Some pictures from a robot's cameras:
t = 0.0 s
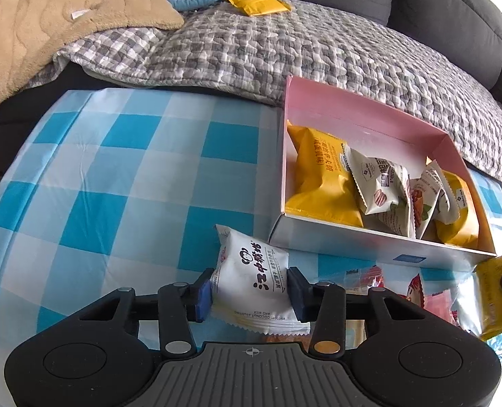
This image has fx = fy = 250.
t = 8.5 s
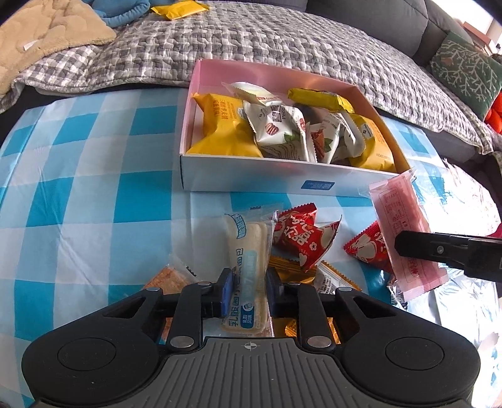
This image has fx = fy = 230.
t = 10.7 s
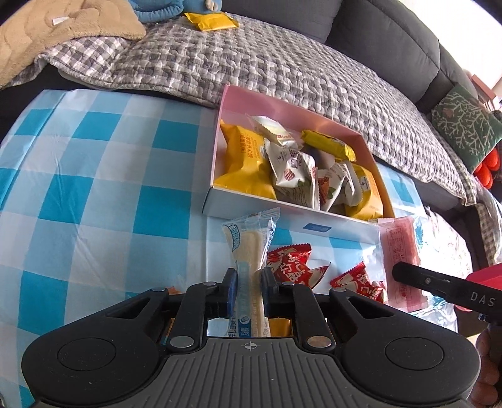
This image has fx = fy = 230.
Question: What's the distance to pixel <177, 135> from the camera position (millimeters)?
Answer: I'd estimate 282 millimeters.

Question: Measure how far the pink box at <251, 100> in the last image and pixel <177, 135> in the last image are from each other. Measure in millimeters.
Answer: I get 124 millimeters.

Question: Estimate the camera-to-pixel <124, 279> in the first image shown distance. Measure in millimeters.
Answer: The camera is 169 millimeters from pixel <124, 279> in the first image shown.

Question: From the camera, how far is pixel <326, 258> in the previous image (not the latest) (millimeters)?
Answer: About 201 millimeters.

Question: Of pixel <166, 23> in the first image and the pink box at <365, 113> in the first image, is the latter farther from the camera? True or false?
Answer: False

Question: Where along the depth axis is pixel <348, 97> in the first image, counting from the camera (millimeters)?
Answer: Maybe 279 millimeters.

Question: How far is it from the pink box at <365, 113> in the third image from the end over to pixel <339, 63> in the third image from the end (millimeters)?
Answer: It comes to 84 millimeters.

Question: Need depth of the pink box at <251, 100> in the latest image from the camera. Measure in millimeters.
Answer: Looks like 322 millimeters.

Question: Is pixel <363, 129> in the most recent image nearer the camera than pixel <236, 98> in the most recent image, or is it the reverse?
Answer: Pixel <236, 98> in the most recent image, it seems.

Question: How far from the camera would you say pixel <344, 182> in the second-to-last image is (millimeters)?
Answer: Maybe 218 millimeters.

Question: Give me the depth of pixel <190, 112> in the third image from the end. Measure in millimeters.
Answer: Maybe 278 millimeters.

